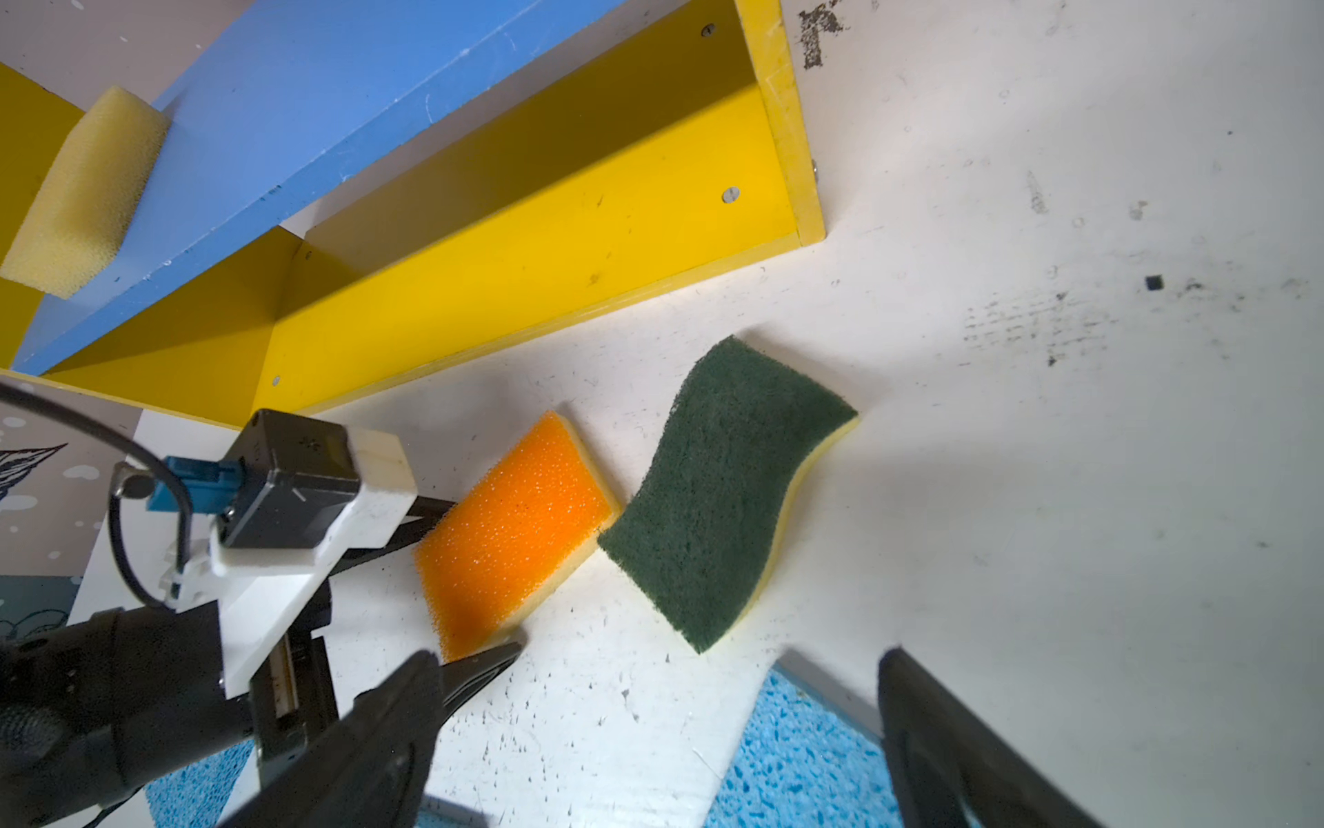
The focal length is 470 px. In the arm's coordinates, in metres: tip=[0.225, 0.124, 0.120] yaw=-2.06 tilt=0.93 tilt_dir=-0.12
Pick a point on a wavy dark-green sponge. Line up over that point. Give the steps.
Wavy dark-green sponge: pixel (723, 487)
Going straight down, the gripper lands at: (781, 644)
Offset right in the picture ≈ -0.014 m
Offset up in the picture ≈ 0.056 m
Picture right, in the arm's axes = (cos(yaw), sin(yaw)) = (cos(-2.06), sin(-2.06)) = (-0.470, -0.883)
Picture up, in the arm's axes = (-sin(yaw), cos(yaw)) = (0.883, -0.470)
Move = offset right × picture right + offset up × picture up = -0.014 × (-0.470, -0.883) + 0.056 × (0.883, -0.470) = (0.056, -0.014) m
Goal = tip + move = (0.225, 0.124) + (0.056, -0.014) = (0.281, 0.110) m
Length of the move = √(0.056² + (-0.014)²) = 0.058 m
Lined up to begin with (within 0.02 m)? 0.058 ≥ 0.02, so no
